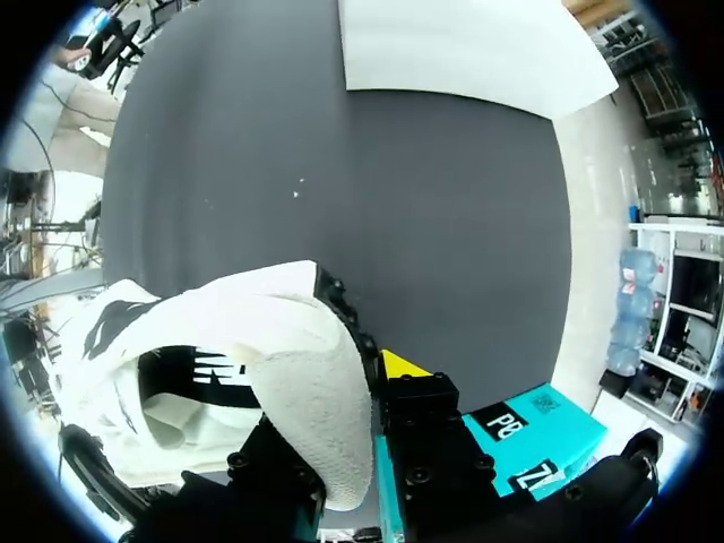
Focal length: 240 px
> Work out how far the shoebox near (532, 430) is from the camera's viewpoint.
18.9cm
> Work out how far the surface at (309, 134) is from the camera's viewpoint.
21.1cm
> Work out how far the surface at (414, 249) is from the camera's viewpoint.
23.2cm
> Work out how far the surface at (459, 263) is from the camera's viewpoint.
23.8cm
> Work out how far the surface at (560, 213) is from the camera's viewpoint.
24.1cm
